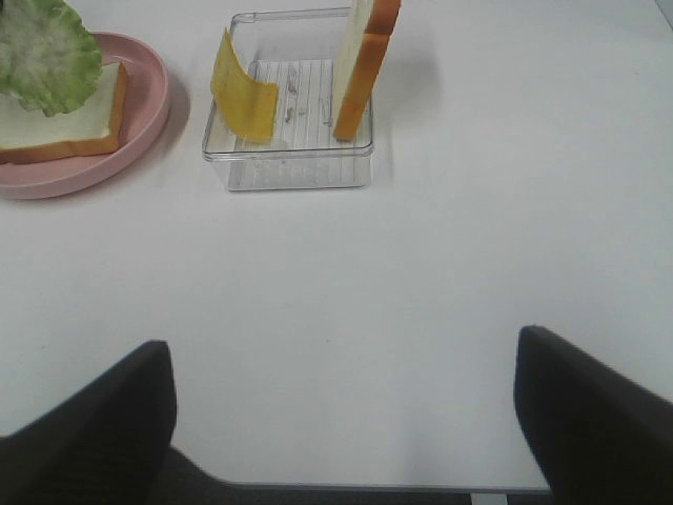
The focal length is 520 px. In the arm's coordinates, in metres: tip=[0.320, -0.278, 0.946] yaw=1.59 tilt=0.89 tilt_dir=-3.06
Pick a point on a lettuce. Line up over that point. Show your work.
Lettuce: pixel (49, 57)
Going straight down, the gripper lands at: (354, 473)
Error right in the picture ~ -0.242 m
Error up in the picture ~ 0.313 m
Picture right, in the arm's axes = (cos(yaw), sin(yaw)) = (cos(1.59), sin(1.59)) = (-0.019, 1.000)
Picture up, in the arm's axes = (-sin(yaw), cos(yaw)) = (-1.000, -0.019)
Move = error right * picture right + error up * picture up = -0.242 * (-0.019, 1.000) + 0.313 * (-1.000, -0.019) = (-0.308, -0.248) m
Target = tip + move = (0.320, -0.278) + (-0.308, -0.248) = (0.012, -0.526) m
Length of the move = sqrt((-0.308)**2 + (-0.248)**2) = 0.395 m
Already lined up (within 0.02 m)? 0.395 >= 0.02, so no
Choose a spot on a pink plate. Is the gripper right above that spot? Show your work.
Pink plate: pixel (55, 178)
Going straight down, the gripper lands at: (354, 473)
Error right in the picture ~ -0.254 m
Error up in the picture ~ 0.240 m
Picture right, in the arm's axes = (cos(yaw), sin(yaw)) = (cos(1.59), sin(1.59)) = (-0.019, 1.000)
Picture up, in the arm's axes = (-sin(yaw), cos(yaw)) = (-1.000, -0.019)
Move = error right * picture right + error up * picture up = -0.254 * (-0.019, 1.000) + 0.240 * (-1.000, -0.019) = (-0.235, -0.259) m
Target = tip + move = (0.320, -0.278) + (-0.235, -0.259) = (0.085, -0.537) m
Length of the move = sqrt((-0.235)**2 + (-0.259)**2) = 0.350 m
Lined up (within 0.02 m)? 0.350 >= 0.02, so no
